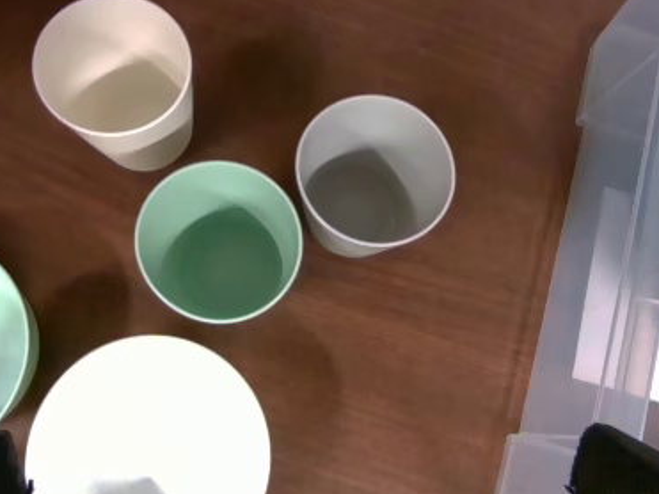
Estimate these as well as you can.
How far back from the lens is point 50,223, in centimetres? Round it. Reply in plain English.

Point 50,223 lies at roughly 35cm from the camera.

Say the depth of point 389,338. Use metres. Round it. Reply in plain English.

Point 389,338 sits 0.35m from the camera.

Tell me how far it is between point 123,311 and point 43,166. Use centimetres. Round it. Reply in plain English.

The distance from point 123,311 to point 43,166 is 11cm.

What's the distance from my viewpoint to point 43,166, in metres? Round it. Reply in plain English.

Point 43,166 sits 0.35m from the camera.

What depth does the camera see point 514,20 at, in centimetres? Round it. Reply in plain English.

Point 514,20 is at a depth of 40cm.

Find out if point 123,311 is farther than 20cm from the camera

Yes

